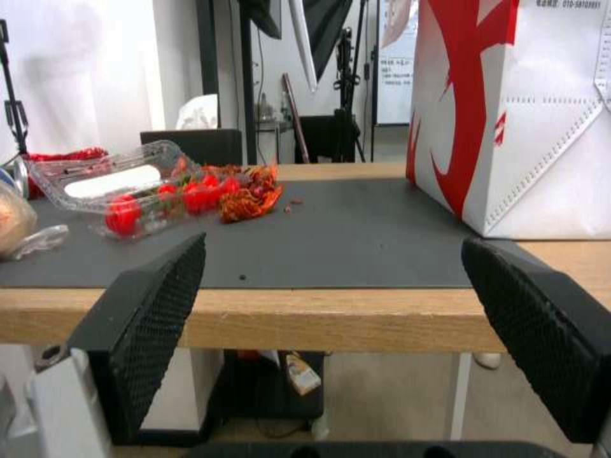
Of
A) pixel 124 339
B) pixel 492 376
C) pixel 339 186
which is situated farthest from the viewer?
pixel 492 376

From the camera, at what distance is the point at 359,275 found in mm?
242

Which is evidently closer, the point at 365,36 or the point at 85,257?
the point at 85,257

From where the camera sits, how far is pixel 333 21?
131.9 cm

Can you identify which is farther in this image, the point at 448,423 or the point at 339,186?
the point at 448,423

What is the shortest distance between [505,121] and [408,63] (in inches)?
95.13

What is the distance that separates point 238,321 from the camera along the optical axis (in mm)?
207

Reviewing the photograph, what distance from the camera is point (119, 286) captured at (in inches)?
3.28

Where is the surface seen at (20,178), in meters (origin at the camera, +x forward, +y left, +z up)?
(0.516, 0.478, 0.066)

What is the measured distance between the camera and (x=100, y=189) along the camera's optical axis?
1.363 ft

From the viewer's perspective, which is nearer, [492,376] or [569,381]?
[569,381]

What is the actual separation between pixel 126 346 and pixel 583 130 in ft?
1.190

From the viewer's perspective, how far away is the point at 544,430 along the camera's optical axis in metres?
1.075

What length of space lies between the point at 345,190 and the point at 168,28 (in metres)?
0.685

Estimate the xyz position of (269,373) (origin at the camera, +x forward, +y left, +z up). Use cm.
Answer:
(127.4, 15.0, -44.1)

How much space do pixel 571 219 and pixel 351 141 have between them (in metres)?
1.901

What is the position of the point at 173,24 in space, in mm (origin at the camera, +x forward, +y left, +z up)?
(886, 382, 445)

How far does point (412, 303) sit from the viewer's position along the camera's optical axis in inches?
8.08

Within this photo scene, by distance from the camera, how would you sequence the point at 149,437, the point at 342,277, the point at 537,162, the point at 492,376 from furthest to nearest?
the point at 492,376 > the point at 149,437 > the point at 537,162 > the point at 342,277

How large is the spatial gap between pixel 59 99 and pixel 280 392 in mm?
1002

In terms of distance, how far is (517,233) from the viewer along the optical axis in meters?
0.289

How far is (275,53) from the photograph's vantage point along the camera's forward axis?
264.2cm

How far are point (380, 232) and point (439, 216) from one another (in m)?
0.091
